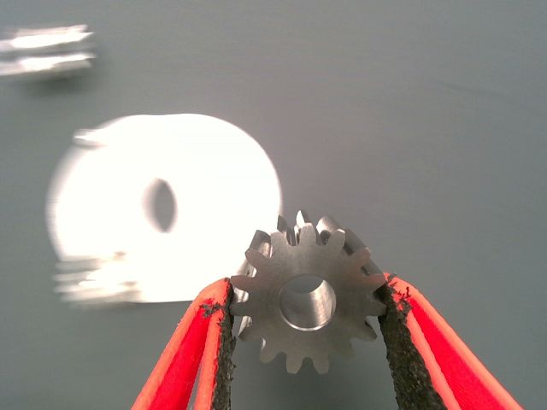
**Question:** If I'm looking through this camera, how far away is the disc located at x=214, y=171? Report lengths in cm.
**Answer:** About 23.9 centimeters.

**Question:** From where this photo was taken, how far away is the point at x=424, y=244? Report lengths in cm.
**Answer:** Roughly 23.9 centimeters.

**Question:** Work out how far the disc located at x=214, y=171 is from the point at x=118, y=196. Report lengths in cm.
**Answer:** About 7.3 centimeters, straight-line.

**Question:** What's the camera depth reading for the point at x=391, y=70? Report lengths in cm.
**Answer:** The point at x=391, y=70 sits about 24.3 centimeters away.

